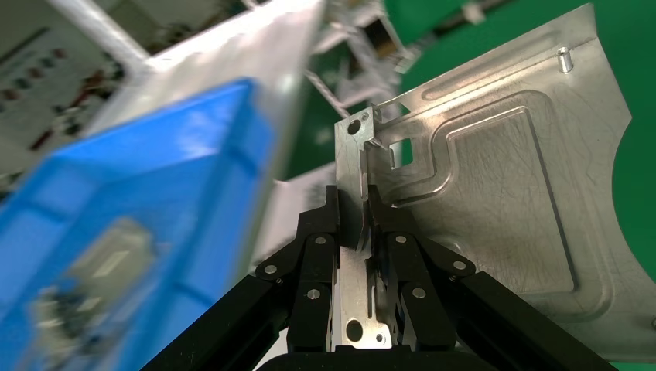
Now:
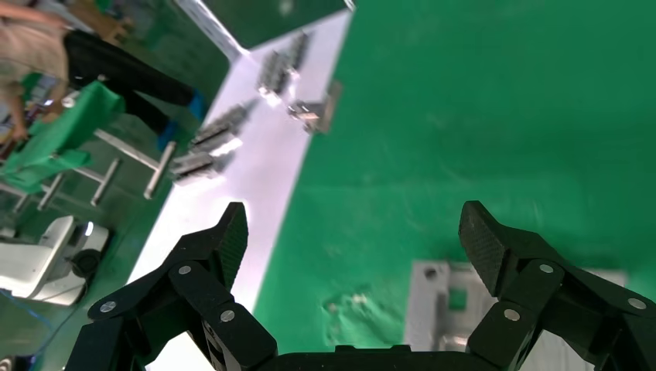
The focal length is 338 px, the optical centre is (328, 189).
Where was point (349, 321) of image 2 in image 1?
out of view
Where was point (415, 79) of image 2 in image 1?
hidden
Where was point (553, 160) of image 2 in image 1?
hidden
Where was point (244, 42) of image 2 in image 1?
[281, 175]
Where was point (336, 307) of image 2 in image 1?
out of view
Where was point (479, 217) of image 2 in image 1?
on the gripper
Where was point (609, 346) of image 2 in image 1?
on the gripper
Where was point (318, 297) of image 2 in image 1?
out of view
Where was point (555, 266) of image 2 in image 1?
on the gripper
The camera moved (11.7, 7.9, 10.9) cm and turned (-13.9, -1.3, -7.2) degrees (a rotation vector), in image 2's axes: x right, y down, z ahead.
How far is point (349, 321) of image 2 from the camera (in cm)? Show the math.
Match in image 1: out of view, so can't triangulate
Estimated depth ≈ 25.5 cm
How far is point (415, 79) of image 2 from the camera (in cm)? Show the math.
Match in image 1: hidden, so can't triangulate
Estimated depth ≈ 34.0 cm
